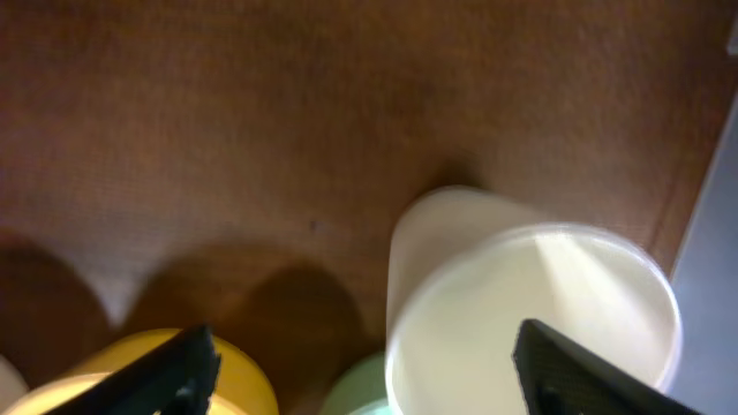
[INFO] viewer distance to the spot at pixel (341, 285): 18 centimetres
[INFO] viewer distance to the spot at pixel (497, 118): 16 centimetres
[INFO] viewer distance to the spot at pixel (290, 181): 17 centimetres
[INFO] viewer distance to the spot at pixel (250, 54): 15 centimetres
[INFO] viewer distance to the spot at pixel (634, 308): 11 centimetres
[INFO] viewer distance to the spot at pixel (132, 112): 16 centimetres
